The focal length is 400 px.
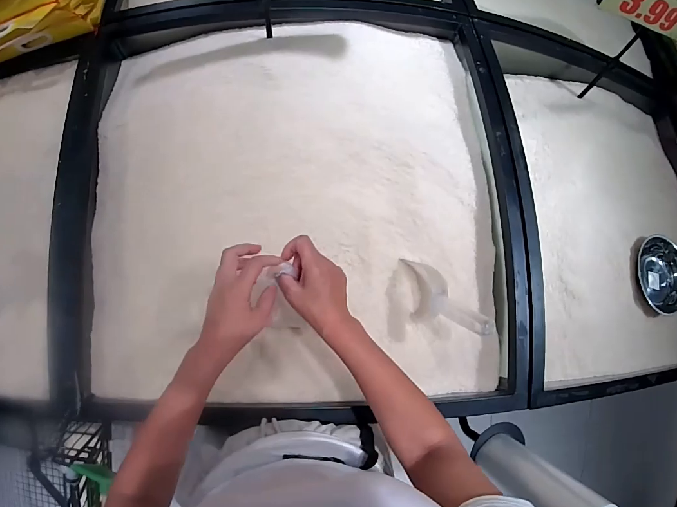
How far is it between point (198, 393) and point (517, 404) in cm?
52.6

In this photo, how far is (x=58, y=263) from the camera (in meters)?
0.555

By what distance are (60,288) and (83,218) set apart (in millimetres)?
133

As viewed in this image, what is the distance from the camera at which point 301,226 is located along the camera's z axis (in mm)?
662

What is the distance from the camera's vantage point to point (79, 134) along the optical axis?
61.5cm

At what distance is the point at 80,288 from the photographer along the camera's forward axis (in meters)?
0.563

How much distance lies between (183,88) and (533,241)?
2.304 ft

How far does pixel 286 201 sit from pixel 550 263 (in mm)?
567

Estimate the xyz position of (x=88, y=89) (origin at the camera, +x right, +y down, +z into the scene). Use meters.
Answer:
(-0.469, -0.354, 0.631)

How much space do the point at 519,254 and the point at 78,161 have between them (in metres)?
0.812

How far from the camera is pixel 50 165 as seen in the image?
0.599 meters

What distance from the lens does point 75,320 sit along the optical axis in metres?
0.547

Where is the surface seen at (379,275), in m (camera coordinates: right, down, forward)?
(0.072, 0.038, 0.708)

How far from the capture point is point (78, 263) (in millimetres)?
569

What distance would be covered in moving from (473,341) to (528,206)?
0.272 meters

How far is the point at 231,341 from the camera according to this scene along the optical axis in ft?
1.422

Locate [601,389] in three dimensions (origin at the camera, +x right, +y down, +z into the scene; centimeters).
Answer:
(54.3, 23.3, 63.3)

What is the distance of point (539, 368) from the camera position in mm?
629
